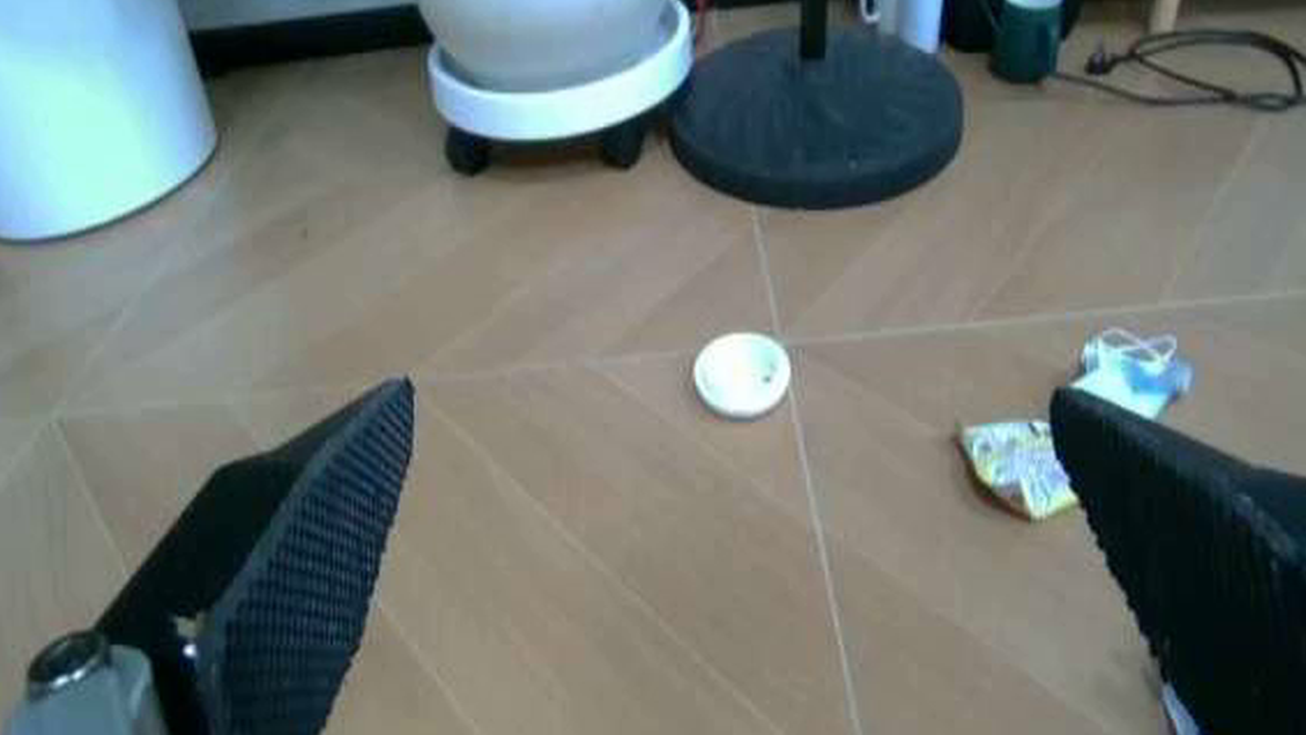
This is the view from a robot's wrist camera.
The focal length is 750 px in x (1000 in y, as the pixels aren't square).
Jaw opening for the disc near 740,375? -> Approximately 10 cm.
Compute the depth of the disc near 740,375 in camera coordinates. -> Approximately 73 cm.
